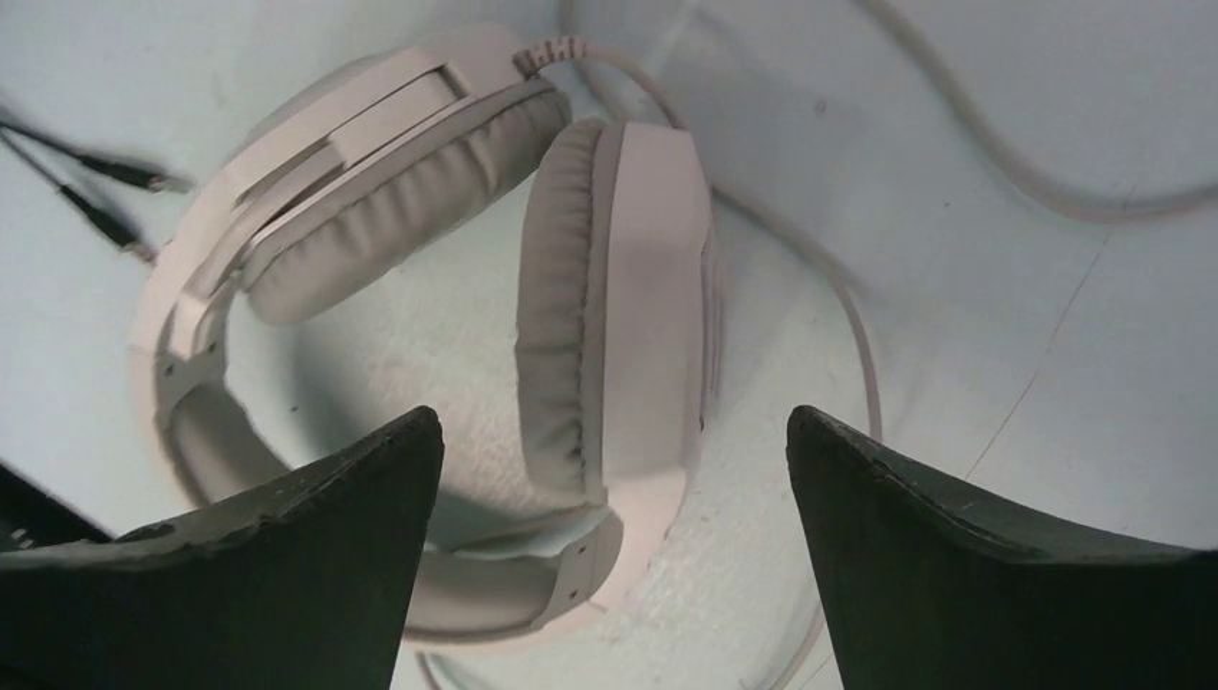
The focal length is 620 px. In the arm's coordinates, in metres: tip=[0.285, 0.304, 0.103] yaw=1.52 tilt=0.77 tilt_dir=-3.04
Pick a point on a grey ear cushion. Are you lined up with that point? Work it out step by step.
Grey ear cushion: pixel (565, 245)
Where the gripper would land if it went straight down: (611, 420)
Error right in the picture ≈ -0.010 m
Error up in the picture ≈ 0.042 m
Picture right, in the arm's axes = (cos(yaw), sin(yaw)) = (cos(1.52), sin(1.52)) = (0.051, 0.999)
Picture up, in the arm's axes = (-sin(yaw), cos(yaw)) = (-0.999, 0.051)
Move = error right × picture right + error up × picture up = -0.010 × (0.051, 0.999) + 0.042 × (-0.999, 0.051) = (-0.042, -0.008) m
New position = tip + move = (0.285, 0.304) + (-0.042, -0.008) = (0.243, 0.296) m
Distance to move = √((-0.042)² + (-0.008)²) = 0.043 m
Lined up (within 0.02 m)? 0.043 ≥ 0.02, so no
